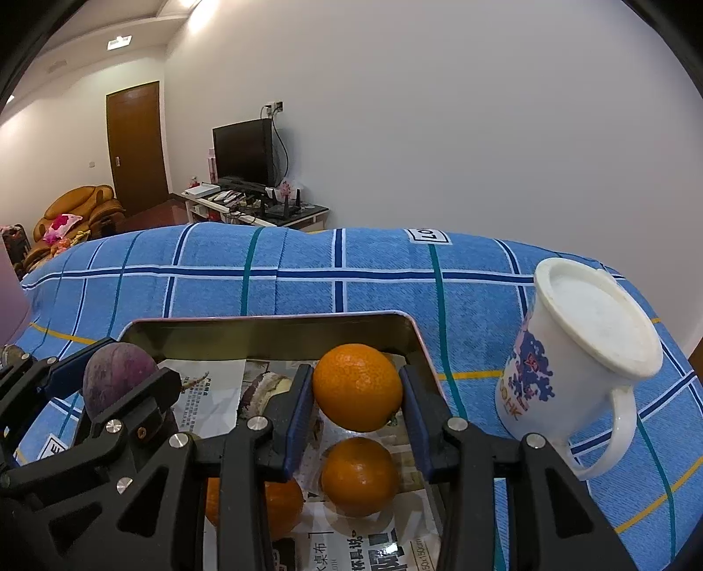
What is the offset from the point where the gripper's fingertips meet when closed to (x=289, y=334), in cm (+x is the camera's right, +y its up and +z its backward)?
(-4.3, 1.6, -3.9)

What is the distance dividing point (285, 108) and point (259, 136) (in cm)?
23.1

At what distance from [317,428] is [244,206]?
156.7 centimetres

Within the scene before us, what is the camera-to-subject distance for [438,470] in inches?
2.50

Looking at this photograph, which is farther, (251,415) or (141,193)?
(141,193)

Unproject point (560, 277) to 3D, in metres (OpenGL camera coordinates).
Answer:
(0.121, 0.015, -0.125)

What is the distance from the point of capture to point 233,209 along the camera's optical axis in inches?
56.33

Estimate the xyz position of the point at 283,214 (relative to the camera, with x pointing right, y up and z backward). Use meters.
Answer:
(-0.356, 0.441, -1.267)

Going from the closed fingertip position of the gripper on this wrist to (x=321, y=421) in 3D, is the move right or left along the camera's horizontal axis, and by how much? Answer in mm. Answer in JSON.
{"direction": "left", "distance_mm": 21}

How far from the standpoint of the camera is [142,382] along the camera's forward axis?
0.279 ft

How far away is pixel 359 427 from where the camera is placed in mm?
101

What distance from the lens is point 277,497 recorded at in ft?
0.28

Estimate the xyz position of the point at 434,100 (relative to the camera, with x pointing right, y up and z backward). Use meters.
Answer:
(0.313, 0.796, -0.810)

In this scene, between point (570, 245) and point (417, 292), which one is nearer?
point (417, 292)

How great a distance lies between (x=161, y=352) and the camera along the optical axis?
16.7cm

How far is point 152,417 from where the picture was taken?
7.8 centimetres

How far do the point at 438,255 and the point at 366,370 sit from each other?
0.462 ft

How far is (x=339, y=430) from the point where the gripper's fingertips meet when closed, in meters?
0.04

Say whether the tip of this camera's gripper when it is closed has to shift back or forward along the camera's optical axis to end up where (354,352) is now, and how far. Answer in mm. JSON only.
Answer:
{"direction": "back", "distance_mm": 18}

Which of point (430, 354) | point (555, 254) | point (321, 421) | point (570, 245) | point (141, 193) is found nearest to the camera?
point (321, 421)

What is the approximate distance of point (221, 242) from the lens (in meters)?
0.22

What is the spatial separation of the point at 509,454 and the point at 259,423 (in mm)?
80

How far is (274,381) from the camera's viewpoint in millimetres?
132

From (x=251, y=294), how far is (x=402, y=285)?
0.12m

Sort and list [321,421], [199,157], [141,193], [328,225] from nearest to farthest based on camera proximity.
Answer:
[321,421] → [328,225] → [199,157] → [141,193]

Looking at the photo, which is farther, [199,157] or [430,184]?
[199,157]

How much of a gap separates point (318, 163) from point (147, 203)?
3.50 m
